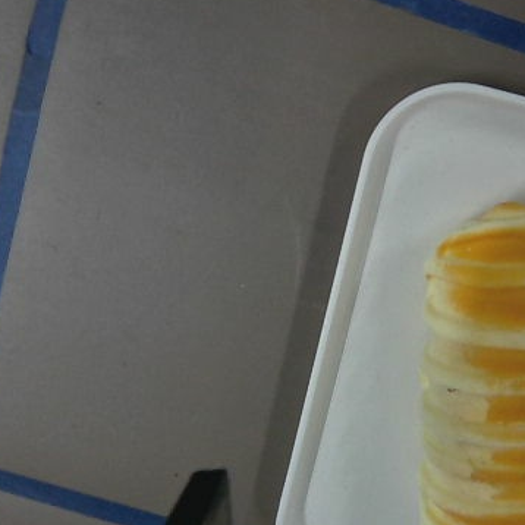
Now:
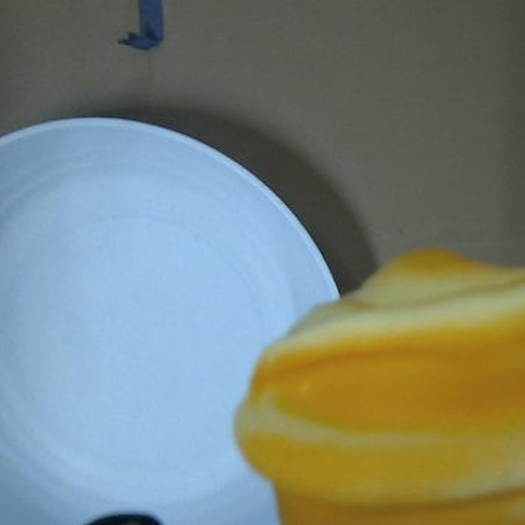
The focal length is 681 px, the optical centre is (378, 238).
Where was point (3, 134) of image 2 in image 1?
out of view
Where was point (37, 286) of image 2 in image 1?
out of view
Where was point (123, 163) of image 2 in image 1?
out of view
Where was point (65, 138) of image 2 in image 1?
out of view
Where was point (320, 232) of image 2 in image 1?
out of view
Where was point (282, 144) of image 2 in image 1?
out of view
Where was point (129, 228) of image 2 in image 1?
out of view
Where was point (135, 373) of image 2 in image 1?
out of view
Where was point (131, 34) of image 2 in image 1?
out of view
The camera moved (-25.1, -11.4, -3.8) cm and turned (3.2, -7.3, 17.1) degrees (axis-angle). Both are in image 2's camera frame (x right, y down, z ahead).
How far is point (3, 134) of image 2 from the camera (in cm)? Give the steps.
Match in image 1: out of view, so can't triangulate
Depth ≈ 29.4 cm
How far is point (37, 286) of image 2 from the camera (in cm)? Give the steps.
Match in image 1: out of view, so can't triangulate
Depth ≈ 30.4 cm
